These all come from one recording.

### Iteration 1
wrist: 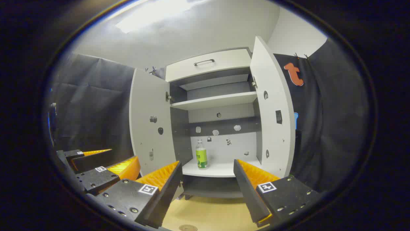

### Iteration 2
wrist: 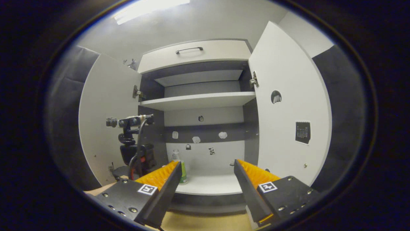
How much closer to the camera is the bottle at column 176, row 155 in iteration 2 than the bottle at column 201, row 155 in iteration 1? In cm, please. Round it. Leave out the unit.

16

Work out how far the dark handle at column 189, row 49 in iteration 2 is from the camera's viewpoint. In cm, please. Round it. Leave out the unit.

37

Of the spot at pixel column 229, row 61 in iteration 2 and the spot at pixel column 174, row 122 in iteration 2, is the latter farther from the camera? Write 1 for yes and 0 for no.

1

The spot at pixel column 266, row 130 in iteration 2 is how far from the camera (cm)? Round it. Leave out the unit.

28

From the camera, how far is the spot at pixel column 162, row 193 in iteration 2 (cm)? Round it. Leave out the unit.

6

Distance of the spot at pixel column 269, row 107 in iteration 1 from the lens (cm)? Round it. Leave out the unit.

30

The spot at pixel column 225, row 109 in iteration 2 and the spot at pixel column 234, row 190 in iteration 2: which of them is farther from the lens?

spot at pixel column 225, row 109 in iteration 2

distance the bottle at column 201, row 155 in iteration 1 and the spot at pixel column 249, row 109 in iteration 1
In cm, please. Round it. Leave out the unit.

50

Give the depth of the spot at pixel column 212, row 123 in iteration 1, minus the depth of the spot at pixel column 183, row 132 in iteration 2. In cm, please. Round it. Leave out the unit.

14

